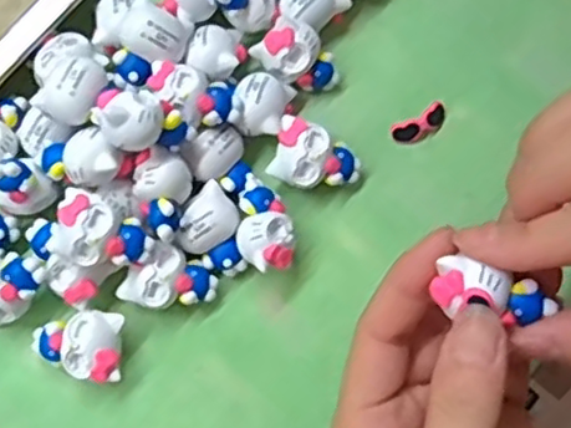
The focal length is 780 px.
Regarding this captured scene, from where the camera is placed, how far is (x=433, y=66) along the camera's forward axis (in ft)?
1.06

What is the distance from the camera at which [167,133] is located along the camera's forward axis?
0.910ft

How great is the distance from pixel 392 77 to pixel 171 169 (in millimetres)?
103

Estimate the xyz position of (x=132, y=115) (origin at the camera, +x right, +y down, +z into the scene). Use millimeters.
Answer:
(-51, -33, 262)

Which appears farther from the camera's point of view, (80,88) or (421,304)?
(80,88)

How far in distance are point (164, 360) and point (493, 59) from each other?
18.0 centimetres

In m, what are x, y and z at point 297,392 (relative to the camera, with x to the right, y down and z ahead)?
(0.005, 0.069, 0.300)

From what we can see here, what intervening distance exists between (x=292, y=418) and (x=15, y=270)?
0.12 metres

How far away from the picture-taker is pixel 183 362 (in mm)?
301

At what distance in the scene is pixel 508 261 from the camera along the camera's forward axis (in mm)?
210

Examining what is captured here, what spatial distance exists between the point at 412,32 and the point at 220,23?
0.08 meters

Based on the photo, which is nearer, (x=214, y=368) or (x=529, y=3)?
(x=214, y=368)

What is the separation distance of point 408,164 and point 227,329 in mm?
97

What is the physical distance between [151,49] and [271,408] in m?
0.14

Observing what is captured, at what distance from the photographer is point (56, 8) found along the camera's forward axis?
31.4 centimetres

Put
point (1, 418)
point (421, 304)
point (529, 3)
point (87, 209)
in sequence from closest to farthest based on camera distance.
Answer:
point (421, 304) < point (87, 209) < point (1, 418) < point (529, 3)

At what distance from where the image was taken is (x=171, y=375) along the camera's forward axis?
30.1 centimetres

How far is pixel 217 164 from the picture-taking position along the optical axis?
294mm

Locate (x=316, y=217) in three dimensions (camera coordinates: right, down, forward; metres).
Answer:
(0.012, 0.001, 0.308)

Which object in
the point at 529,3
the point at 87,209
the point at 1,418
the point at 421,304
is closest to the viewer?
the point at 421,304

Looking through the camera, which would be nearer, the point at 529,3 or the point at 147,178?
the point at 147,178

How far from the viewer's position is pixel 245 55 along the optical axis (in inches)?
12.27

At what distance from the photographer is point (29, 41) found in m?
0.31
